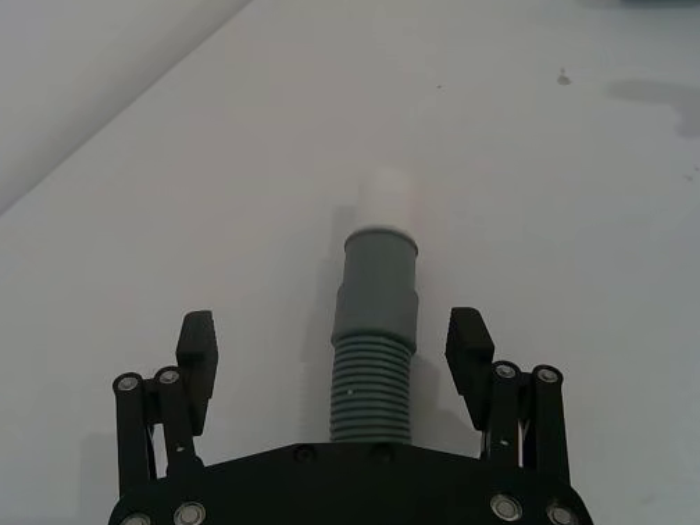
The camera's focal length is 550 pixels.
What's the depth of the spot at pixel 129,324 in this frame? In cm, please.
=> I'd estimate 19.9 centimeters.
I want the depth gap: how far behind the spot at pixel 145,317 is the spot at pixel 96,84? In cm, please.
=> Approximately 8.6 centimeters.
I'm checking: the ribbed hose at 370,379 further than 30 centimeters from the camera? Yes or no?
=> No
How far is the spot at pixel 293,252 from where the picture was taken? In cm, please.
=> Somewhere near 21.1 centimeters.
the depth at the spot at pixel 142,317? In cm, please.
=> Maybe 20.1 centimeters.
quick check: the spot at pixel 474,265 or the spot at pixel 464,127 closer to cam?
=> Going with the spot at pixel 474,265.
Between the spot at pixel 145,317 and the ribbed hose at 370,379, how far is it? In cm, please.
=> The distance is about 9.5 centimeters.
